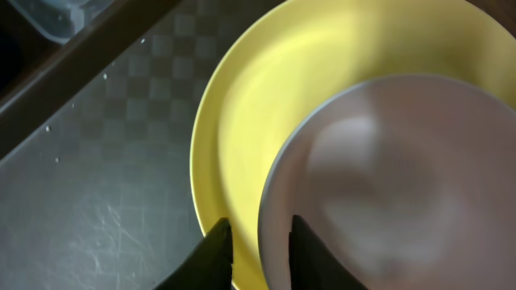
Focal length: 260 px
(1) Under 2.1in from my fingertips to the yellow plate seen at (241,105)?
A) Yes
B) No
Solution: B
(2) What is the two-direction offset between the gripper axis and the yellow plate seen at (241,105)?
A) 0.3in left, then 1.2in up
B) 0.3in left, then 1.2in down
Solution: A
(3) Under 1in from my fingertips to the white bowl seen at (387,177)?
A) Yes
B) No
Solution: B
